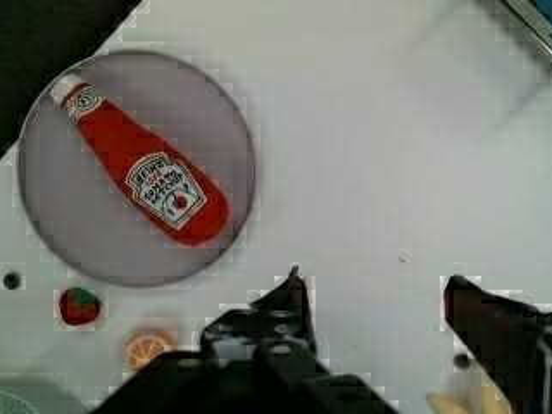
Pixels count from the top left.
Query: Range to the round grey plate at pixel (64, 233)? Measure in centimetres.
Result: It's about 57.3 cm away.
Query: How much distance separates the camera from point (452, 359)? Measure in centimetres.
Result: 60.2 cm, roughly.
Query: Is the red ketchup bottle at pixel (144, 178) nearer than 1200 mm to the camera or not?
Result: Yes
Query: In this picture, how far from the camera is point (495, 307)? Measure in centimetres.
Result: The camera is 14.1 cm from point (495, 307).
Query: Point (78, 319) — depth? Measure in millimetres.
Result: It's 585 mm away.
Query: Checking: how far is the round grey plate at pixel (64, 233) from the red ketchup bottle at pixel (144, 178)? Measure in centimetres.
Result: Roughly 12.0 cm.
